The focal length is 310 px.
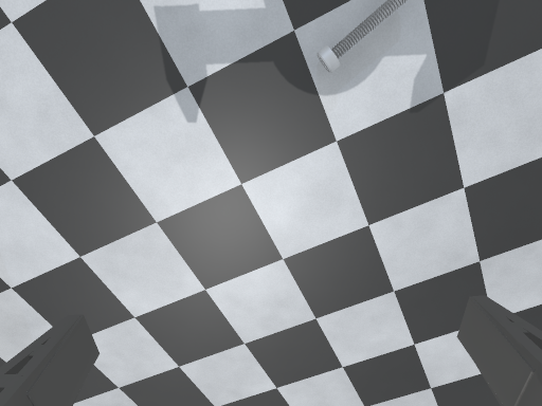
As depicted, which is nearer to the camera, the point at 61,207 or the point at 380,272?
the point at 61,207

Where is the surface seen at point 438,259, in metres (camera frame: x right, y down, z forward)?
(0.110, 0.037, 0.201)

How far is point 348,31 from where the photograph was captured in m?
0.144

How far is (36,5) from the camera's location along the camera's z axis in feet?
0.453

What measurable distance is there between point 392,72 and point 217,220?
0.409 ft

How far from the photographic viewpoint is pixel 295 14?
0.462 feet

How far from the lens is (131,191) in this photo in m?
0.177

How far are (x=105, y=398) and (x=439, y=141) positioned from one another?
31.8 cm

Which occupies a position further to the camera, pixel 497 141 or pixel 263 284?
pixel 263 284

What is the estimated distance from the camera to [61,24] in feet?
0.464

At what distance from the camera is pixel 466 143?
0.551 ft

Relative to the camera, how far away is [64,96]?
155mm

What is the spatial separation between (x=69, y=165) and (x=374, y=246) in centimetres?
18.7

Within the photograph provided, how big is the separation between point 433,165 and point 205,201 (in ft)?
0.434

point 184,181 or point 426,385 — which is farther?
point 426,385

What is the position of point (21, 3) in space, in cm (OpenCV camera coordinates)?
(-11.2, -9.0, 13.8)

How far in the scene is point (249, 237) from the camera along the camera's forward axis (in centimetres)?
19.2
